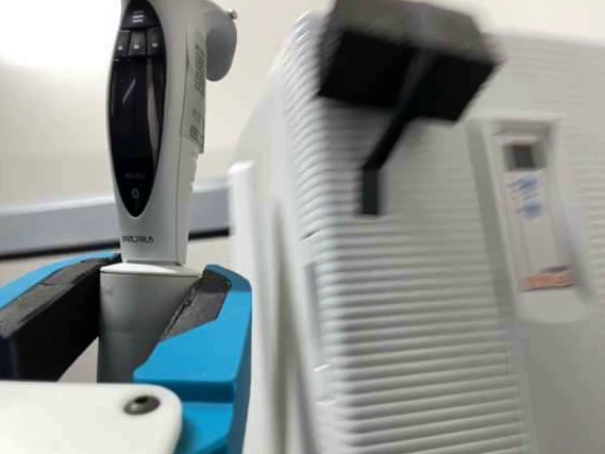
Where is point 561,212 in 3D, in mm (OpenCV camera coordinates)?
(202, -11, 371)

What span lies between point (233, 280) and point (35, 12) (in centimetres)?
127.2

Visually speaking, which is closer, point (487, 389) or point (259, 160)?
point (487, 389)

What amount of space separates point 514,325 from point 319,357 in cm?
13.8

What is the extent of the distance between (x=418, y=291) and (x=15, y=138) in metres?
1.085

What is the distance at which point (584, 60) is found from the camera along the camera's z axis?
1.390ft

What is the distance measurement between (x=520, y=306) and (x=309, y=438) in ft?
0.586

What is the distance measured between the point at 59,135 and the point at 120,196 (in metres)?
1.094

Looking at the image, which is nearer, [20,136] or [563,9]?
[563,9]

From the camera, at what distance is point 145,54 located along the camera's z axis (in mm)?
116

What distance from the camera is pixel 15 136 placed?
1.070m

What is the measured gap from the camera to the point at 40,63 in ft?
3.608

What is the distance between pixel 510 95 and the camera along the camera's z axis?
0.388 m

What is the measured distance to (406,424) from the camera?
0.290 metres

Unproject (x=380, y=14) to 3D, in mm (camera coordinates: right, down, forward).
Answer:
(46, -127, 284)

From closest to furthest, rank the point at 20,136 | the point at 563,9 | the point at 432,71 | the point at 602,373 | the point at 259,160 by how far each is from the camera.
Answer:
the point at 432,71, the point at 602,373, the point at 259,160, the point at 563,9, the point at 20,136

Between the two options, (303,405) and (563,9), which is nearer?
(303,405)

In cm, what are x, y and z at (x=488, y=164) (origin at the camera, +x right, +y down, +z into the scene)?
(14.2, -4.8, 36.1)

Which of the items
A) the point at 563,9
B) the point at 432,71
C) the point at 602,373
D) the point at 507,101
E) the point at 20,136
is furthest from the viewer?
the point at 20,136

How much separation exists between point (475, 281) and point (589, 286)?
0.320ft

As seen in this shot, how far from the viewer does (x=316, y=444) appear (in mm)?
326

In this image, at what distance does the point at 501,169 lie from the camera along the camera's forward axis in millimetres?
364

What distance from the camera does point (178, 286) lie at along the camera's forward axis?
120 mm
